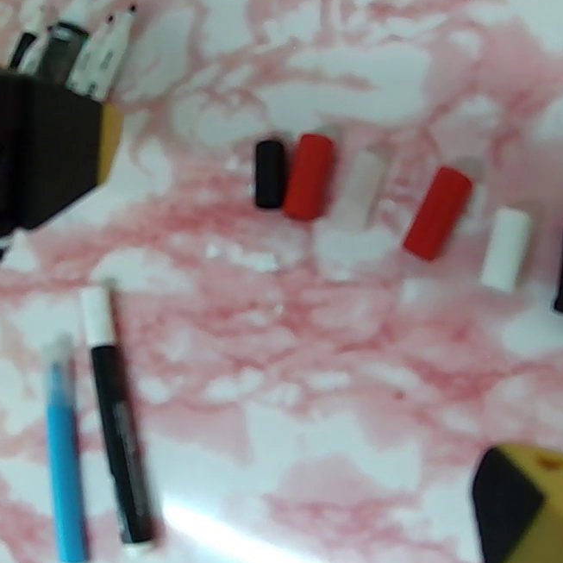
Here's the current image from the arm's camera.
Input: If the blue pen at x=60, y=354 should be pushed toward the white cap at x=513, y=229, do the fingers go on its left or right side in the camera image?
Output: left
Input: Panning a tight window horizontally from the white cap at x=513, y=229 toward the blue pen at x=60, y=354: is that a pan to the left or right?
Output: left
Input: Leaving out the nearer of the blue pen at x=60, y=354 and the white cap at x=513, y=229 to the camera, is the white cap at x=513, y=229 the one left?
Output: no
